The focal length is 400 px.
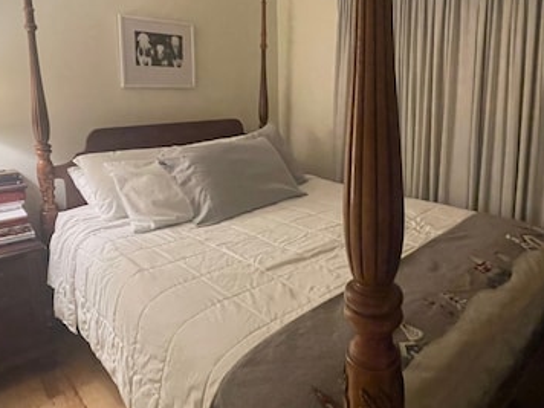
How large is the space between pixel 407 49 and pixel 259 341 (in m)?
2.00

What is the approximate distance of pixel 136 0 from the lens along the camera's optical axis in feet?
7.89

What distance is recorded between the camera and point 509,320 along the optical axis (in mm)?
1219

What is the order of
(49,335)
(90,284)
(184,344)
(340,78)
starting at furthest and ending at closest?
(340,78) → (49,335) → (90,284) → (184,344)

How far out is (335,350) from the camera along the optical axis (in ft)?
3.18

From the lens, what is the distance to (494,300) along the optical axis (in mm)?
1201

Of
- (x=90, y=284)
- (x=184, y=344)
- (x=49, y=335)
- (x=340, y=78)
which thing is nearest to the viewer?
(x=184, y=344)

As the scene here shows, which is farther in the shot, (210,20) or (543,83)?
(210,20)

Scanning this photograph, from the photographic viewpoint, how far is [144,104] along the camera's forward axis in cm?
260

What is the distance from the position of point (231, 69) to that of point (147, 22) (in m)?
0.70

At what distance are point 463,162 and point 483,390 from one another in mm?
1407

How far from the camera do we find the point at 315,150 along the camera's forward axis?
316cm

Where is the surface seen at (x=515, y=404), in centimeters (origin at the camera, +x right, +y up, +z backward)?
(69, -55, -116)

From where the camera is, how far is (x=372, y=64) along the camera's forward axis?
0.52 metres

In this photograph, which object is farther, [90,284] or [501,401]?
[90,284]

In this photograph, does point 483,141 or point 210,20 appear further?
point 210,20

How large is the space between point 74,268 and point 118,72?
49.9 inches

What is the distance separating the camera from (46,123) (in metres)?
2.07

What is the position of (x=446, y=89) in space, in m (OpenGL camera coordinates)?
(1.01, 0.67, -2.16)

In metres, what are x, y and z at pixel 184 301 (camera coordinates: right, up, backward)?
(-0.25, -0.27, -1.23)

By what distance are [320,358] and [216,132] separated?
7.10 ft

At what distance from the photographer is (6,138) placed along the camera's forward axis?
7.08ft

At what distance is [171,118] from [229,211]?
1087 millimetres
